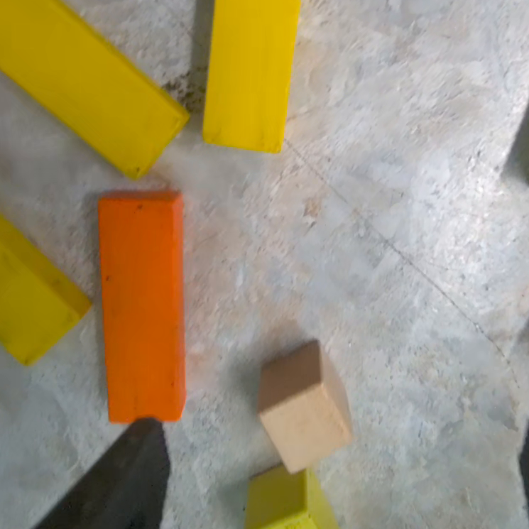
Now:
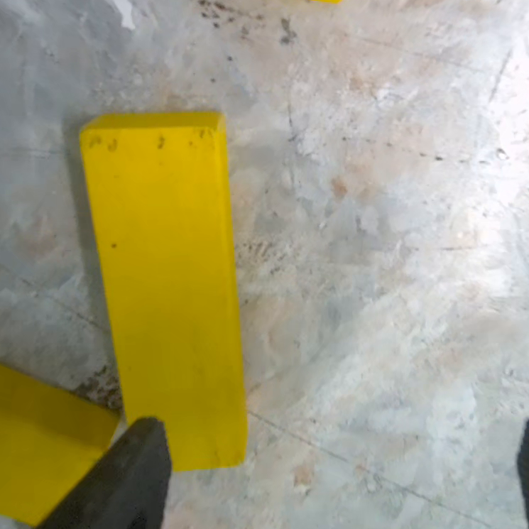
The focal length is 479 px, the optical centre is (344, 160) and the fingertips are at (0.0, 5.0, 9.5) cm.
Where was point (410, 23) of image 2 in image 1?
out of view
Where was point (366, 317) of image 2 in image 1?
[380, 78]
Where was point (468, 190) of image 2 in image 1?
out of view
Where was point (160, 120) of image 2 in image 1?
out of view
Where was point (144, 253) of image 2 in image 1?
out of view
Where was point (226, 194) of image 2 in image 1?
out of view
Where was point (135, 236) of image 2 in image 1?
out of view
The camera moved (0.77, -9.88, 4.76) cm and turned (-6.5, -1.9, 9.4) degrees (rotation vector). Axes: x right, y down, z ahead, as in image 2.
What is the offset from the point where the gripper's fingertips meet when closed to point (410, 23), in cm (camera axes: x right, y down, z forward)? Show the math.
In image 1: out of view, so can't triangulate
Depth by eye ~ 11.8 cm
Right of the camera ~ 1.6 cm
Down from the camera ~ -3.2 cm
Offset = (right, down, depth) - fingertips = (1.6, -3.2, 11.8) - (0.0, 5.0, 9.5) = (1.6, -8.2, 2.3) cm
Between the fingers? no
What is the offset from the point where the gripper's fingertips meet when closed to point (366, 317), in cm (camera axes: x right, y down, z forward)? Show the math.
In image 1: (380, 78)
Lens distortion: small
With the camera's turn undone = (380, 78) rotated by (6.5, 1.9, -9.4) degrees = (378, 14)
Disparity in y = 14 - 317 = -303 px
Pixels from centre = 14 - 160 = -146 px
Depth = (focal length * move down - pixels from centre * move ahead) / disparity = (479 * (-9.88) - (-146) * 4.76) / (-303) = (-4732.52 - (-694.96)) / (-303) = -4037.56 / (-303) = 13.3 cm
Right of the camera ~ 0.6 cm
Down from the camera ~ 4.1 cm
Offset = (right, down, depth) - fingertips = (0.6, 4.1, 13.3) - (0.0, 5.0, 9.5) = (0.6, -0.9, 3.8) cm
Between the fingers? no
